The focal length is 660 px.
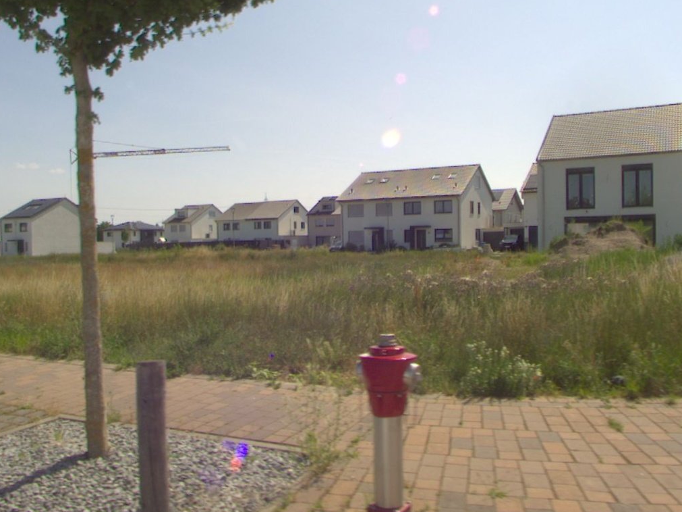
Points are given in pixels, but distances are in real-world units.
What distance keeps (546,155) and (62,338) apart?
37880mm

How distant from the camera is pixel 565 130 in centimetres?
4443

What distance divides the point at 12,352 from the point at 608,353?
749cm

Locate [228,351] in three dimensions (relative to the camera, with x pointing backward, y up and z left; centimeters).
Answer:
(-780, -109, 135)

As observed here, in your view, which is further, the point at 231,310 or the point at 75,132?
the point at 231,310

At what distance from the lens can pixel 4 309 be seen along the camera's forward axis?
32.6 feet

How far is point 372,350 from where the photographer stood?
8.47m

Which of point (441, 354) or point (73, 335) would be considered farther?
point (73, 335)

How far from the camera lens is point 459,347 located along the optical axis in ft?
25.9

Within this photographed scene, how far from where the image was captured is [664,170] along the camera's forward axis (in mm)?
38437

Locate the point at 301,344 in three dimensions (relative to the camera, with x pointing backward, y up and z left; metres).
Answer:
(-7.84, -1.01, 0.47)

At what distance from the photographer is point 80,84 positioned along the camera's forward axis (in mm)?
4314

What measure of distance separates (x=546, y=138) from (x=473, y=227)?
2948cm

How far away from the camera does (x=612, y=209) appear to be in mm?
39681

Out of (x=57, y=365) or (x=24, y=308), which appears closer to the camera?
(x=57, y=365)

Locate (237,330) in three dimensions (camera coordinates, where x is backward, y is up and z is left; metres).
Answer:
(-8.24, -0.90, 1.31)

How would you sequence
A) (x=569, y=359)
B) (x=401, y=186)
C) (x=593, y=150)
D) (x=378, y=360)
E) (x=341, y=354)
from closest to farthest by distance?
(x=569, y=359) → (x=378, y=360) → (x=341, y=354) → (x=593, y=150) → (x=401, y=186)

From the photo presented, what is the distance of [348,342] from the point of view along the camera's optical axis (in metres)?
8.67

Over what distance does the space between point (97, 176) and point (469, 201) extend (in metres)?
69.2

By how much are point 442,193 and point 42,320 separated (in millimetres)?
62049

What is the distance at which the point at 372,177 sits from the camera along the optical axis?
3116 inches

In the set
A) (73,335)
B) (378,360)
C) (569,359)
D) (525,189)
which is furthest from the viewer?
(525,189)

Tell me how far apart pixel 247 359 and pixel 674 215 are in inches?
1444
